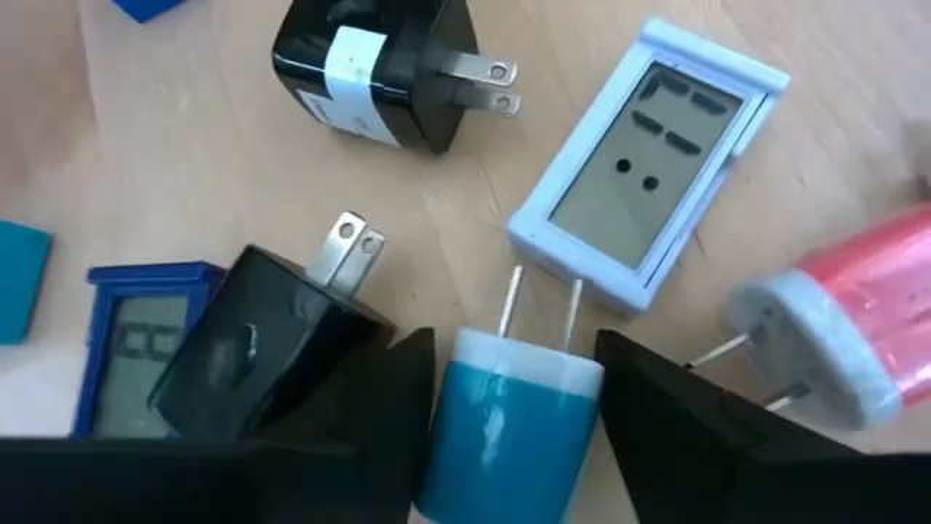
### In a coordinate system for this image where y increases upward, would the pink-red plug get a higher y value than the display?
no

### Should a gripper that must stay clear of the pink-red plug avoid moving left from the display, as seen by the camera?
no

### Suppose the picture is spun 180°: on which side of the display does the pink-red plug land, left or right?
left

